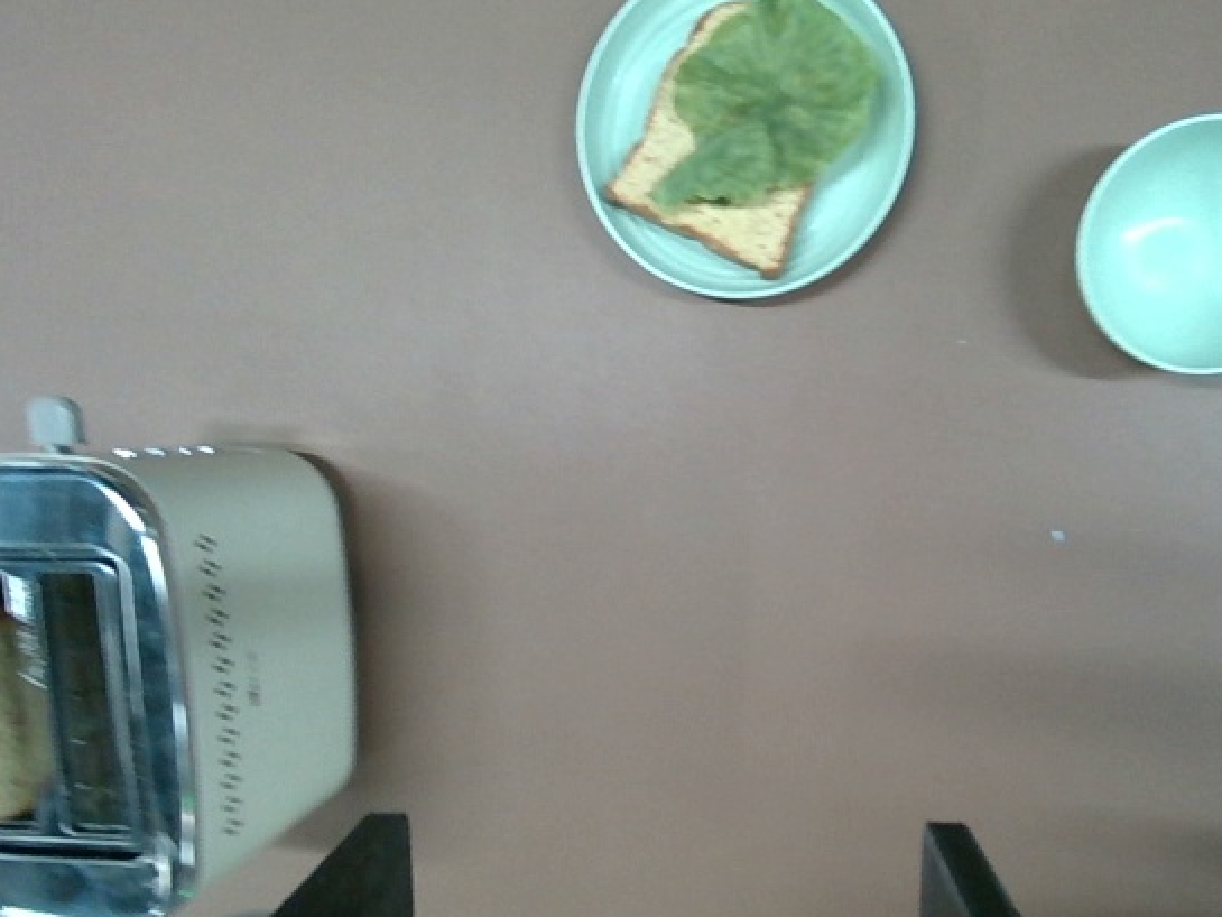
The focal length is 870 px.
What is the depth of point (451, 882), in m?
0.624
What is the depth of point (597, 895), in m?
0.610
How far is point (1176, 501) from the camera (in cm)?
52.8
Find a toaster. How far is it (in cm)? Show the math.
Position in the image: (180, 675)
Endpoints: (177, 447), (177, 906)
Apparent size = 906 − 447 = 459 px
True size ≈ 25.4 cm
Distance = focal length × true size ÷ apparent size = 870 × 25.4 ÷ 459 = 48.1 cm
